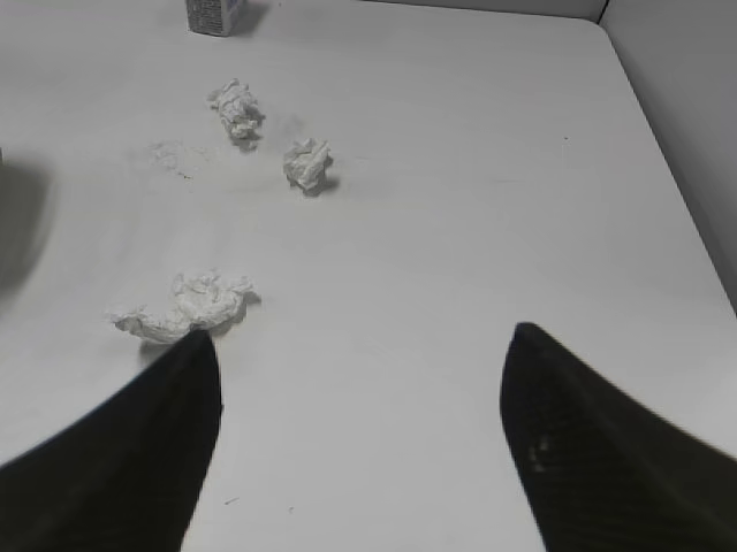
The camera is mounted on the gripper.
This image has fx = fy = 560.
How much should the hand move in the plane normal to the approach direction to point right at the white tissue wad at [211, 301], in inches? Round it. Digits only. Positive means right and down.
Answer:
[-4, 4]
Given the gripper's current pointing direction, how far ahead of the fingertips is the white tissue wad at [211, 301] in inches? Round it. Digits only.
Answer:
9
